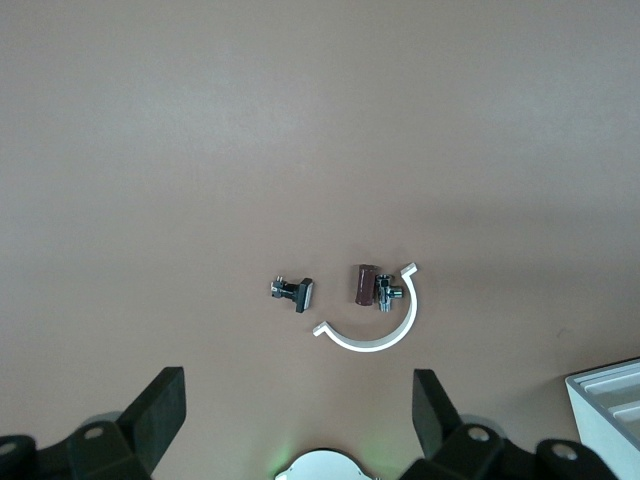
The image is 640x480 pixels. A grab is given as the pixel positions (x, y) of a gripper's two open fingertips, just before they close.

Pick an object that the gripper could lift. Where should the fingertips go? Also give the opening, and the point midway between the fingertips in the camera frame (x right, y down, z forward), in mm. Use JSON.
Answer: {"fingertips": [[378, 358], [382, 323]], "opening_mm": 62, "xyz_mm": [96, 161, 645]}

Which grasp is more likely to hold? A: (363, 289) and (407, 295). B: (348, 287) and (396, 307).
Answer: B

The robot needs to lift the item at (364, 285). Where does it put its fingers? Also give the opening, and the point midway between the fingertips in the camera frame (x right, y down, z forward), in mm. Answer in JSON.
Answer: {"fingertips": [[352, 281], [401, 301]], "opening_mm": 85, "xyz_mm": [86, 76, 625]}

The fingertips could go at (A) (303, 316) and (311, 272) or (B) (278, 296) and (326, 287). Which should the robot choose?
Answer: A

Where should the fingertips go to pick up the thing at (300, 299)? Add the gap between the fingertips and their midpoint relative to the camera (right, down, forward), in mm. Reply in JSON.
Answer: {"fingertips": [[269, 279], [314, 303]], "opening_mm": 83, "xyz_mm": [-51, 77, 633]}

